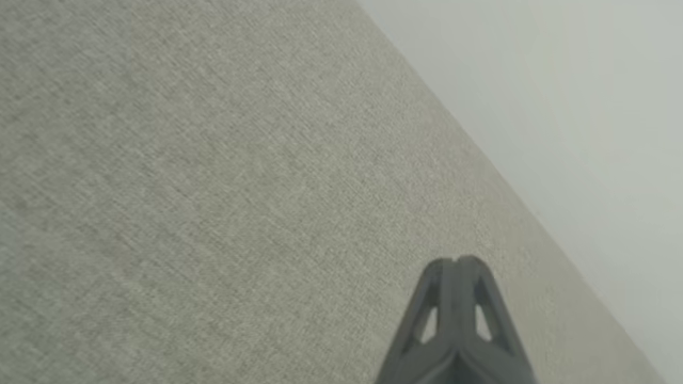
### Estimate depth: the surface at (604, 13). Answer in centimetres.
52 centimetres.

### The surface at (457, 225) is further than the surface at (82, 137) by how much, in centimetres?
14 centimetres.

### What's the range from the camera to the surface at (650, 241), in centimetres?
64 centimetres.

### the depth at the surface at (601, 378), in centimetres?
38 centimetres.

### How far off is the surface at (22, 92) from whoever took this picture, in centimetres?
20 centimetres.

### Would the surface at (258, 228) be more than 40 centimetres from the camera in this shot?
No.

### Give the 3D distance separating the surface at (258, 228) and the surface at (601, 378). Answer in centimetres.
31 centimetres.

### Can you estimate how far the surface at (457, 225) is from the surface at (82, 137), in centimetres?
21 centimetres.

